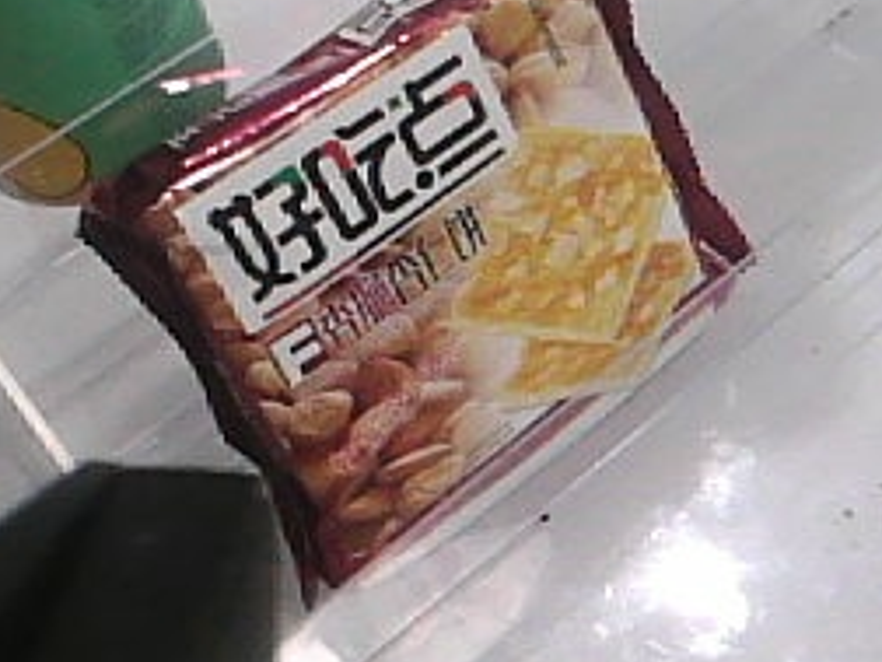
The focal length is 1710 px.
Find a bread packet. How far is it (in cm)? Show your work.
Pixel: (446, 229)
Edge pixels: (204, 390), (665, 97)
Size in the image = sqrt((665 - 204)^2 + (390 - 97)^2) = 546 px
Actual size ≈ 13.6 cm
Depth = focal length * actual size / size in the image = 1710 * 13.6 / 546 = 42.6 cm
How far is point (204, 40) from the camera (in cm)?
39.9
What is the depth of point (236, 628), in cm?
9.9
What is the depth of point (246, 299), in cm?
38.1
